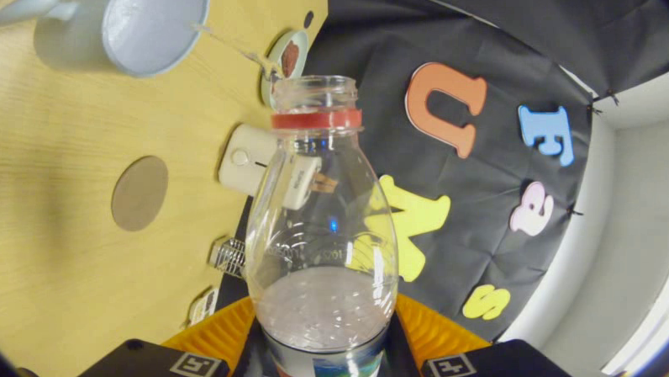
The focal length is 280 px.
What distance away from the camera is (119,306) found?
30.6cm

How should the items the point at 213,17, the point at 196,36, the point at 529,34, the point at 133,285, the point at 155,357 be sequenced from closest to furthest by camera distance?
the point at 155,357 < the point at 196,36 < the point at 213,17 < the point at 133,285 < the point at 529,34

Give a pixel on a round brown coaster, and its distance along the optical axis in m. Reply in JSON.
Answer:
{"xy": [139, 193], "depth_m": 0.319}

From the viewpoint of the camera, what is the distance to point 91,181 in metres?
0.221

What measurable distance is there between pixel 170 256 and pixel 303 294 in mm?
483

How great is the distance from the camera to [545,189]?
963mm

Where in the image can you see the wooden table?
(32, 209)

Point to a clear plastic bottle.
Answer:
(322,225)

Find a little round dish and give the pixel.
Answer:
(287, 62)

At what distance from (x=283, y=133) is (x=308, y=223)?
0.036 metres

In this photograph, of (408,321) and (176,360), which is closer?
(176,360)

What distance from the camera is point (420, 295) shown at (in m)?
0.925

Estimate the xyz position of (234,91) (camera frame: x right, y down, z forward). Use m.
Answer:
(-0.194, -0.216, 0.480)

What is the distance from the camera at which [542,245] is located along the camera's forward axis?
0.994 m

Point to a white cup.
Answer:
(133, 19)

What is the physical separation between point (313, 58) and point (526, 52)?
94.0cm

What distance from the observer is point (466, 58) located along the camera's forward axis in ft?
2.790

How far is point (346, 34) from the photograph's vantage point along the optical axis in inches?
31.70

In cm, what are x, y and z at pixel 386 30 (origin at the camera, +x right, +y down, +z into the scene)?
(18.8, -63.5, 81.1)

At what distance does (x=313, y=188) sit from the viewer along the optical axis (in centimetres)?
9.1

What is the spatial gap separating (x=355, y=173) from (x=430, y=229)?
2.898 ft

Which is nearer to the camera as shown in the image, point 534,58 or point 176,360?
point 176,360
